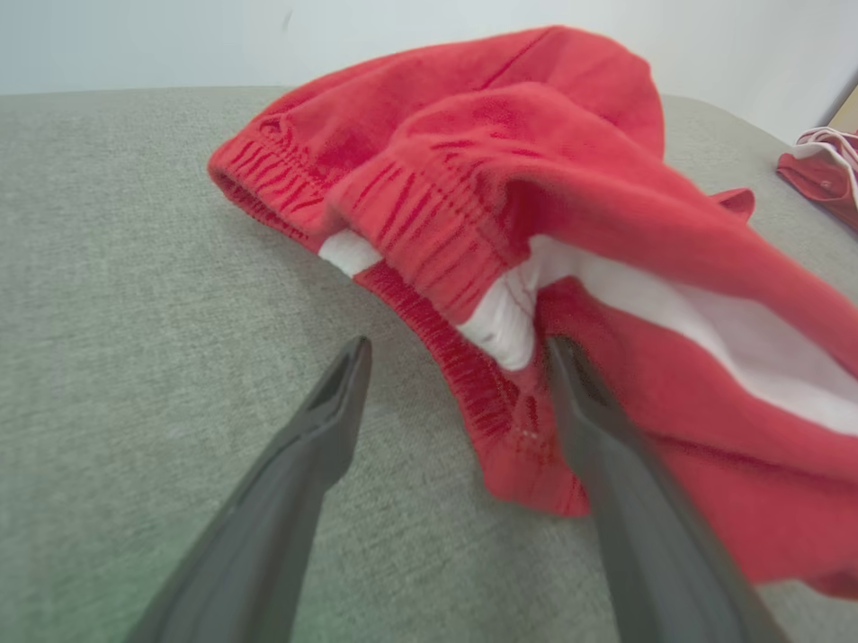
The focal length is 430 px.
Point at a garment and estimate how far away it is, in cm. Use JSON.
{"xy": [455, 165], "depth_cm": 8.3}
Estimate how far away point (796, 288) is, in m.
0.077
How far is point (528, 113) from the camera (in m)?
0.093
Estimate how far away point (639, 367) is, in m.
0.088
